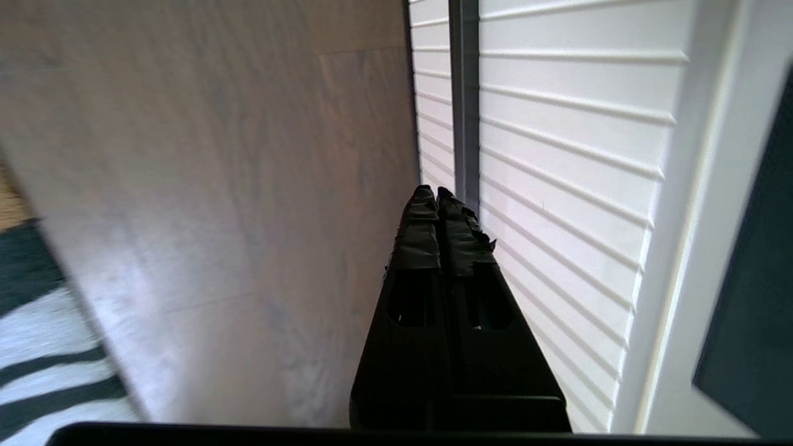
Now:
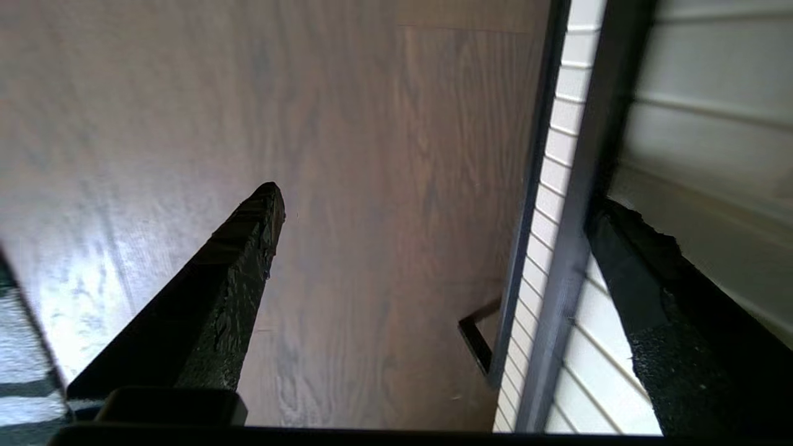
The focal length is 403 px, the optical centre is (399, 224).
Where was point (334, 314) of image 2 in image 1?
[305, 275]
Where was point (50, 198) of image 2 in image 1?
[84, 212]
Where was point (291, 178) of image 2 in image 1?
[255, 174]
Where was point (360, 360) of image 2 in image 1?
[333, 309]
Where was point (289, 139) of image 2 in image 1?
[248, 146]
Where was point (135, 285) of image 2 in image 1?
[154, 269]
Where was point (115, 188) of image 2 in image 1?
[129, 199]
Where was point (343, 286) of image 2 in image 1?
[308, 252]
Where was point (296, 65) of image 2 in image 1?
[245, 94]
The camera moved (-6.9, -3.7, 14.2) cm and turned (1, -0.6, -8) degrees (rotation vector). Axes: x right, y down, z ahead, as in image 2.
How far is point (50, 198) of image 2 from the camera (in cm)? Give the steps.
In image 1: (84, 212)
Lens distortion: small
Corrected for the turn = (84, 212) rotated by (-1, 0.6, 8) degrees = (95, 176)
Shift in x = 95 − 50 = 45 px
Pixels from centre = 95 − 399 = -304 px
Depth = (focal length × move right − pixels from centre × move ahead) / shift = (403 × (-6.9) − (-304) × 14.2) / 45 = (-2780.7 − (-4316.8)) / 45 = 1536.1 / 45 = 34.1 cm
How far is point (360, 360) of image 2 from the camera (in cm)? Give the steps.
In image 1: (333, 309)
Lens distortion: small
Corrected for the turn = (333, 309) rotated by (-1, 0.6, 8) degrees = (325, 306)
Shift in y = 306 − 360 = -54 px
Pixels from centre = 306 − 224 = 82 px
Depth = (focal length × move down − pixels from centre × move ahead) / shift = (403 × (-3.7) − 82 × 14.2) / (-54) = (-1491.1 − 1164.4) / (-54) = -2655.5 / (-54) = 49.2 cm
